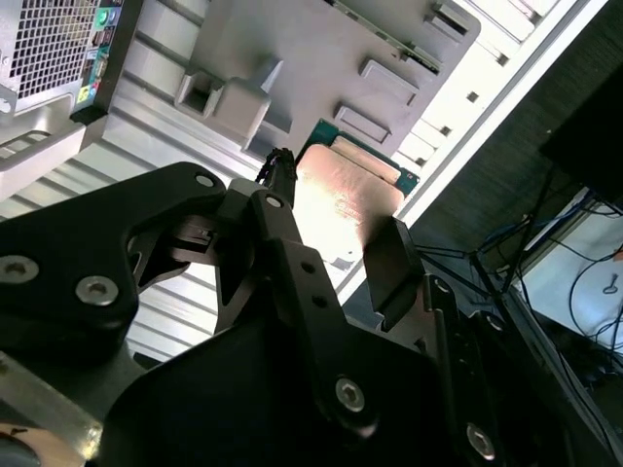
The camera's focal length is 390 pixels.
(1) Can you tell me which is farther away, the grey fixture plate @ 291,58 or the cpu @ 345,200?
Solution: the grey fixture plate
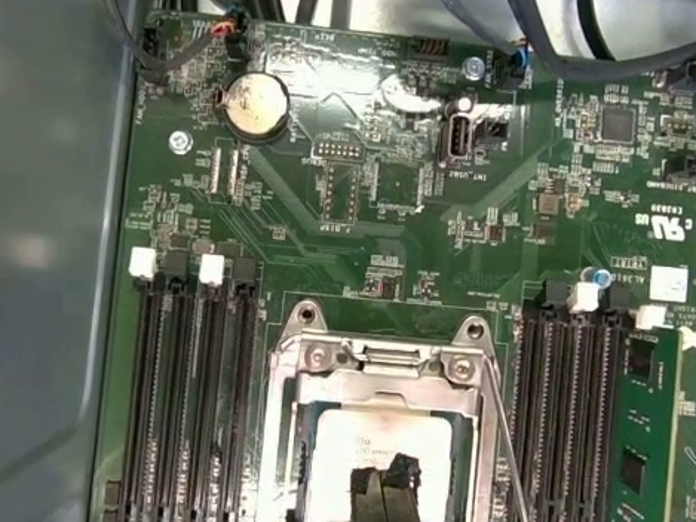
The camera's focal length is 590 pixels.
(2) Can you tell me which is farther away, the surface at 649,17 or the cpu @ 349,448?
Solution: the surface at 649,17
